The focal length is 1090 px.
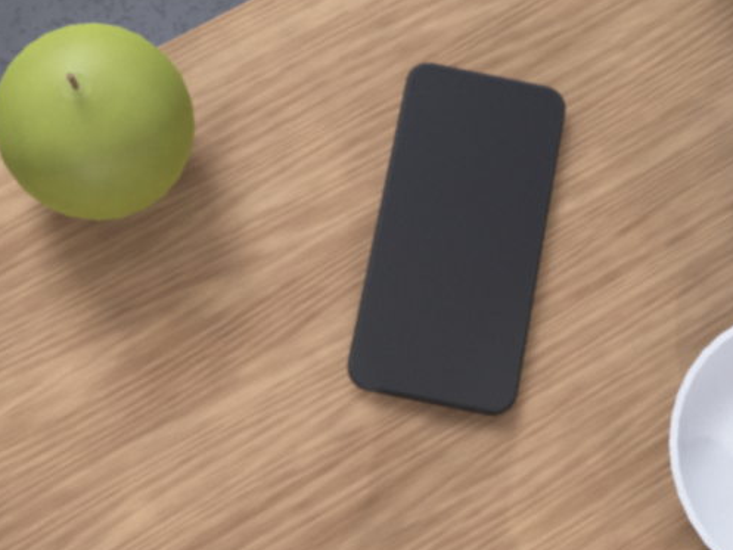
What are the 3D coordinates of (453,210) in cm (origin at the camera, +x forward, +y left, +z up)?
(48.3, -3.9, 2.9)

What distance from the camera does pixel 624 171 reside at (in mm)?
498

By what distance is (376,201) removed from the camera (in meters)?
0.491

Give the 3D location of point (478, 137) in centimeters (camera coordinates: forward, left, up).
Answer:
(49.1, -5.1, 6.2)

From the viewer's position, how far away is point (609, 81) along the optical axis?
0.509 metres

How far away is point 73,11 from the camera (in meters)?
1.449

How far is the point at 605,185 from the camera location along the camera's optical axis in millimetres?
497

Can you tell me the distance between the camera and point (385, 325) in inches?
18.49

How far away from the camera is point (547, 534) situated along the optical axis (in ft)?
1.505

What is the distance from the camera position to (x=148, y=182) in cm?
43.9

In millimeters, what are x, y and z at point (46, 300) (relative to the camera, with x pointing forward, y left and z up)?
(476, 139, -11)

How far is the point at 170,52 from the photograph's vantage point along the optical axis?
1.657 ft
